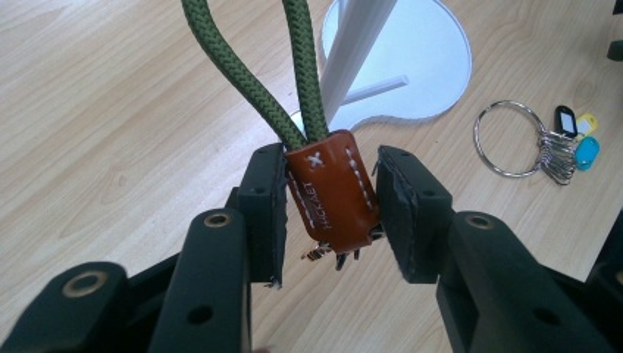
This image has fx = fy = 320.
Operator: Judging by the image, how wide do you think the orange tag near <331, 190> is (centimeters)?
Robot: 2.5
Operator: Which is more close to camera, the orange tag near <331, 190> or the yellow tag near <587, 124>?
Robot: orange tag
